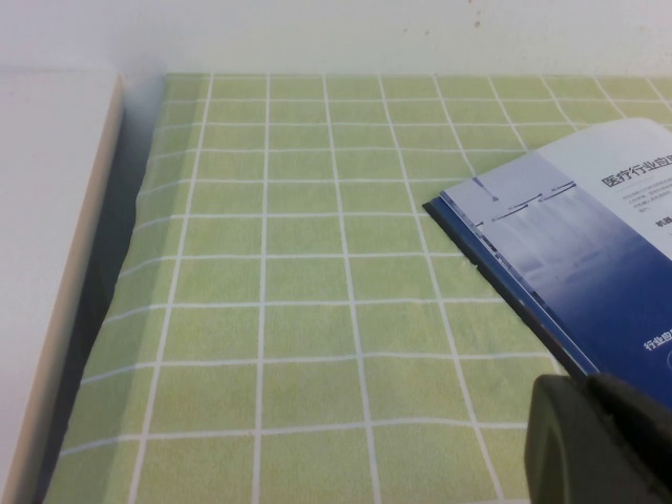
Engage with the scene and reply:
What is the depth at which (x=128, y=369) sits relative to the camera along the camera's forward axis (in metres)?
0.321

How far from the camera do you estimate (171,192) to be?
0.445 meters

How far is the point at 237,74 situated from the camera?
0.602 m

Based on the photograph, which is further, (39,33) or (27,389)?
(39,33)

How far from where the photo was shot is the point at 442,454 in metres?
0.290

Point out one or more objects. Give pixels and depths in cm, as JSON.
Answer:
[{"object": "white raised board", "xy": [42, 264], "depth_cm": 37.9}]

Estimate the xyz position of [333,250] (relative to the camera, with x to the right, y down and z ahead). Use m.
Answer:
(0.001, -0.006, 0.403)

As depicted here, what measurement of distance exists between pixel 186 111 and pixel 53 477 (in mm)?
343

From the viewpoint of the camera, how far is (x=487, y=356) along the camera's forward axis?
0.338 m

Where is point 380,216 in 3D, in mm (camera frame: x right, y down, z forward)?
(33, -30, 434)

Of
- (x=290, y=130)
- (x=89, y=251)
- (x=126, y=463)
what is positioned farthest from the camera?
(x=290, y=130)

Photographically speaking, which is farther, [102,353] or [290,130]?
[290,130]

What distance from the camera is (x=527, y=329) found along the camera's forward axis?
0.355 m

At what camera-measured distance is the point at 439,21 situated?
574 millimetres

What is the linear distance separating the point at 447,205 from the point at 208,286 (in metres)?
0.174

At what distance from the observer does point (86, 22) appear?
55.7cm

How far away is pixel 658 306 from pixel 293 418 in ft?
0.671

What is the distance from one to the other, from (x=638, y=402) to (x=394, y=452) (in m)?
0.204
